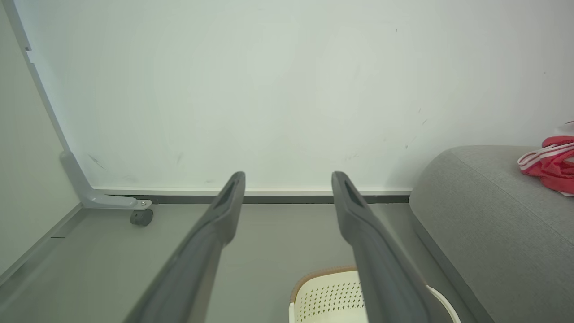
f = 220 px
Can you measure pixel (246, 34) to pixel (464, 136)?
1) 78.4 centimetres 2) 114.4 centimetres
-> 1
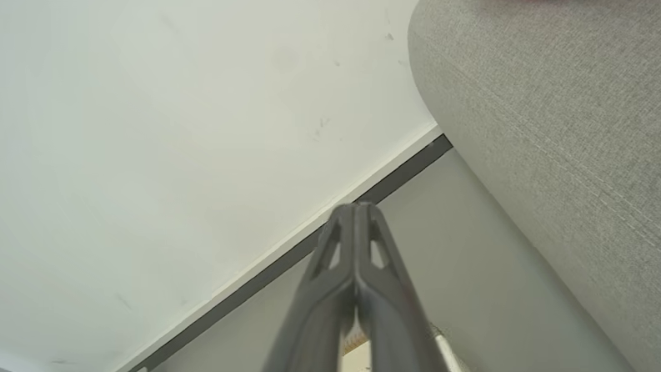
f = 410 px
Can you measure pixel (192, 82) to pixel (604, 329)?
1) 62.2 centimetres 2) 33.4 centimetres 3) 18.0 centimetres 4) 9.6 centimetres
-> 1
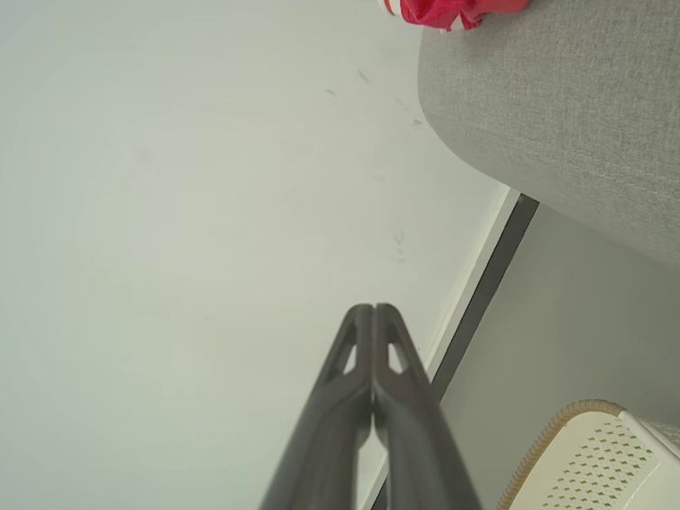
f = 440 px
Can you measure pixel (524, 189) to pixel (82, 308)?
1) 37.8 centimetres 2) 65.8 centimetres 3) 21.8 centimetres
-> 2
